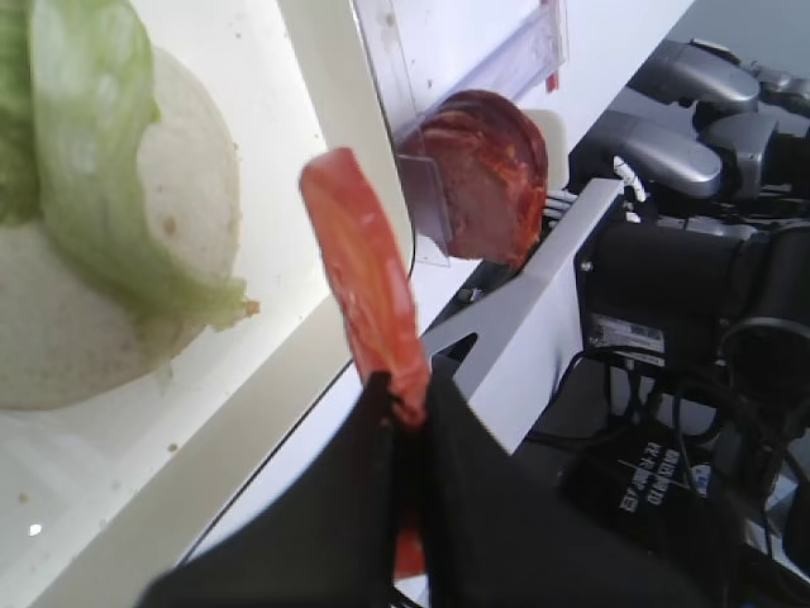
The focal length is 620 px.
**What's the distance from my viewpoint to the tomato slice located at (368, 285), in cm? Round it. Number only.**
11

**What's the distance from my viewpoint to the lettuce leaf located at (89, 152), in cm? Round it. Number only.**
14

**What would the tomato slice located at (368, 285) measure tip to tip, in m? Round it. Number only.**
0.05

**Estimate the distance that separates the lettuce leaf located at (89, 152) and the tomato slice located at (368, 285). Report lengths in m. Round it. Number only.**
0.07

